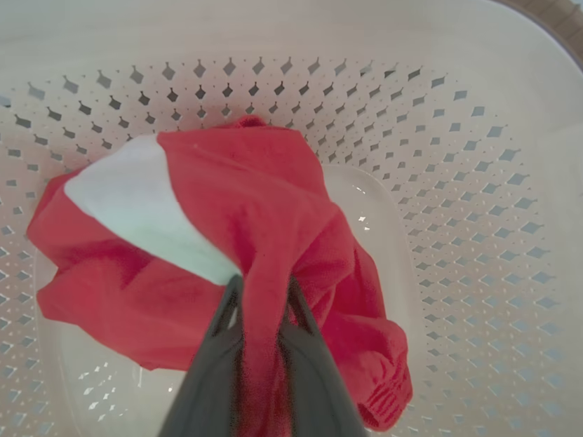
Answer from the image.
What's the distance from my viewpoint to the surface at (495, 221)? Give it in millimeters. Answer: 181 mm.
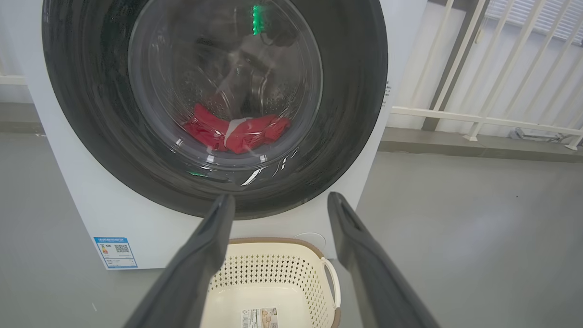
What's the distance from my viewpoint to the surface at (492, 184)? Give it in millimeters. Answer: 1251 mm.
